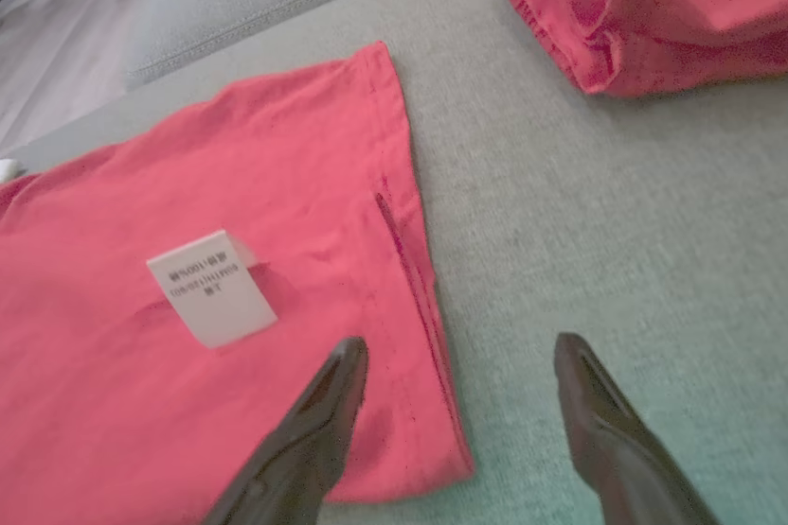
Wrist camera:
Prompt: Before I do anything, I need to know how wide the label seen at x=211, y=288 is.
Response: 1.1 in

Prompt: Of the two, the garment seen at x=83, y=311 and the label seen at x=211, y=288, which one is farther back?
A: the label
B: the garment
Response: B: the garment

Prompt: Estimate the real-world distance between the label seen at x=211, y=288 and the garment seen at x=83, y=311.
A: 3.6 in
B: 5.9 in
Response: A: 3.6 in

